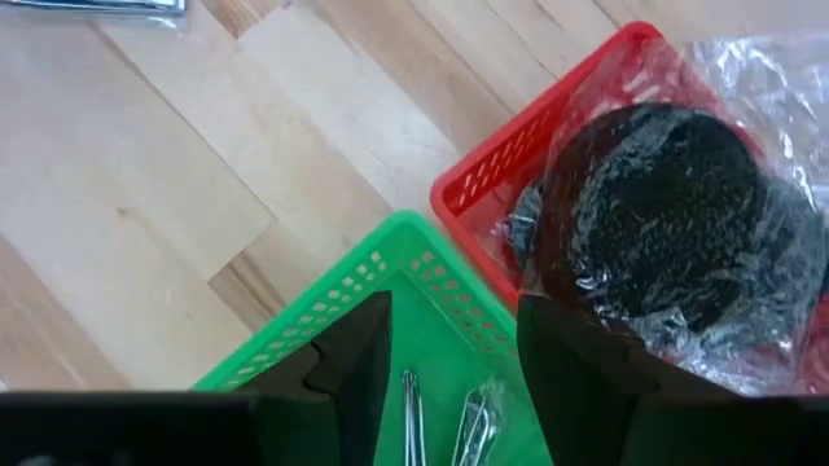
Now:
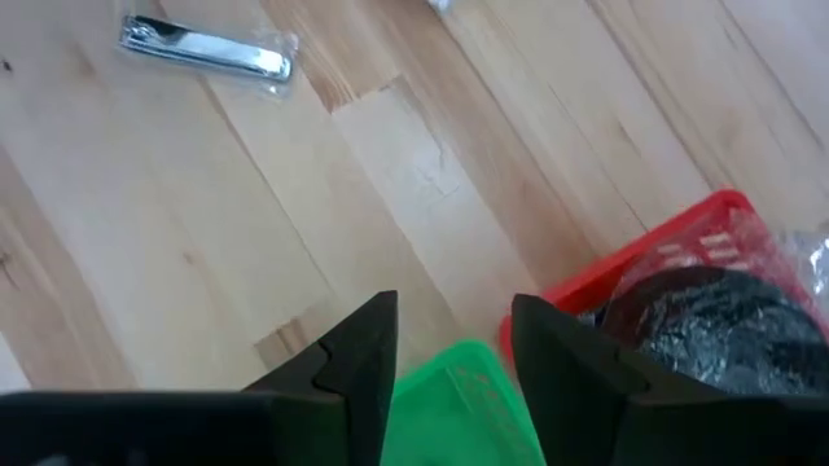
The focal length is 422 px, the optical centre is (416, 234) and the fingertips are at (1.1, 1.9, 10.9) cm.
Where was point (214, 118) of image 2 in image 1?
[116, 64]
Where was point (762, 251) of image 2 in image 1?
[672, 71]
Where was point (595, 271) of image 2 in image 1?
[512, 127]
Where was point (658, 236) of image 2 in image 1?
[570, 80]
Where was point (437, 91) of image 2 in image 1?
out of view
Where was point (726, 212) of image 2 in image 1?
[636, 46]
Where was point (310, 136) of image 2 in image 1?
[220, 66]
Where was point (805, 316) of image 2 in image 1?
[722, 123]
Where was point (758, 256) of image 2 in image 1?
[669, 76]
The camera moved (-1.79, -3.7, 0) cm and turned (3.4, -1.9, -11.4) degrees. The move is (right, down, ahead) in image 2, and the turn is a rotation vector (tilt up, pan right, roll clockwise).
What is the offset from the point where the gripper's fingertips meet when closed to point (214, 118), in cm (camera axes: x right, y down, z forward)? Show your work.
Match in image 1: (116, 64)
Lens distortion: small
Corrected for the turn = (116, 64) rotated by (-3.4, 1.9, 11.4) degrees = (179, 44)
Parallax in y = 44 - 118 = -74 px
Pixels from centre = 44 - 234 = -190 px
Depth = (focal length * move down - pixels from centre * move ahead) / parallax = (422 * (-3.7) - (-190) * 0) / (-74) = (-1561.4 - 0) / (-74) = -1561.4 / (-74) = 21.1 cm
Right of the camera = (x - centre x) * depth / focal length = (214 - 416) * 21.1 / 422 = -10.1 cm
Down from the camera = (y - centre y) * depth / focal length = (118 - 234) * 21.1 / 422 = -5.8 cm
From the fingertips = (right, down, depth) - fingertips = (-10.1, -5.8, 21.1) - (1.1, 1.9, 10.9) = (-11.2, -7.7, 10.2) cm
Between the fingers? no
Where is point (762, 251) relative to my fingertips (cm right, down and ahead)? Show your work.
Match in image 1: (672, 71)
Lens distortion: small
Corrected for the turn = (672, 71) rotated by (-3.4, 1.9, 11.4) degrees = (712, 151)
Parallax in y = 151 - 251 = -100 px
Pixels from centre = 151 - 234 = -83 px
Depth = (focal length * move down - pixels from centre * move ahead) / parallax = (422 * (-3.7) - (-83) * 0) / (-100) = (-1561.4 - 0) / (-100) = -1561.4 / (-100) = 15.6 cm
Right of the camera ≈ 13.0 cm
Down from the camera ≈ 0.6 cm
From the fingertips = (right, down, depth) - fingertips = (13.0, 0.6, 15.6) - (1.1, 1.9, 10.9) = (11.9, -1.3, 4.7) cm
Between the fingers? no
